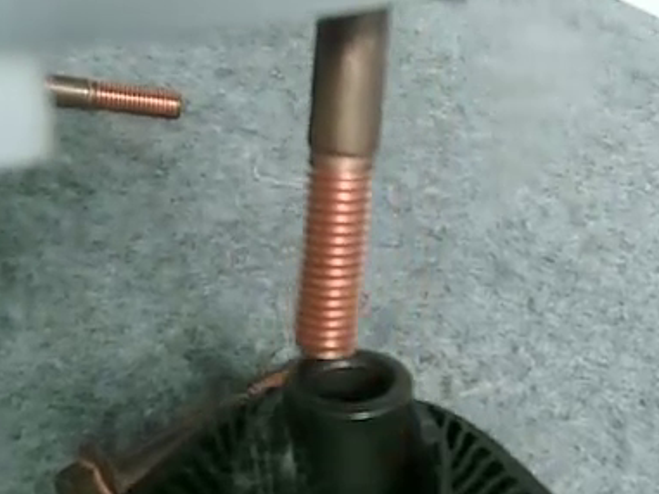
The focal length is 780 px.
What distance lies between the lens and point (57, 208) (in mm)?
238

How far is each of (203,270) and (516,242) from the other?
0.104 m

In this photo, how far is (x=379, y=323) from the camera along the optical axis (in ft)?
0.741

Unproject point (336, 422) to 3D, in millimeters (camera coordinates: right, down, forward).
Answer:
(1, 24, 105)

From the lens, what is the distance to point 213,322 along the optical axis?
21.7cm

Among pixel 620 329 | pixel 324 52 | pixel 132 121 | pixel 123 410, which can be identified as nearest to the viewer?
pixel 324 52

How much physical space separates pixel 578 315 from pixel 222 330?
111mm

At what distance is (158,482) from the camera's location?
98mm

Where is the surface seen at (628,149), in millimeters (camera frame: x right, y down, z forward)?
(121, -40, 308)

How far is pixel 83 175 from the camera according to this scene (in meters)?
0.249

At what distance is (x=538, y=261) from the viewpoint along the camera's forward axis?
10.03 inches

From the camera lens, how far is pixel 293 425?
11.0 cm

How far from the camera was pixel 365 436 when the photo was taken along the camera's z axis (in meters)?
0.106

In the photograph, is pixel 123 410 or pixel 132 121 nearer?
pixel 123 410

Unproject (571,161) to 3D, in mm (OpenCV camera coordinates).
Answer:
(94, -33, 296)

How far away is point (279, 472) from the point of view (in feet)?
0.359

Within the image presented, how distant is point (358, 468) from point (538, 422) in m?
0.117

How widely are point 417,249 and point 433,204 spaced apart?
24mm

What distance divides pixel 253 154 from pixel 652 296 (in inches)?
5.60

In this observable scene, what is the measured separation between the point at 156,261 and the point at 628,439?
143mm

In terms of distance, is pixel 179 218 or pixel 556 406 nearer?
pixel 556 406

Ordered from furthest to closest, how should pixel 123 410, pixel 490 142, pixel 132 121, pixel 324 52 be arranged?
pixel 490 142 → pixel 132 121 → pixel 123 410 → pixel 324 52

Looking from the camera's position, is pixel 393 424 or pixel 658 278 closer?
pixel 393 424
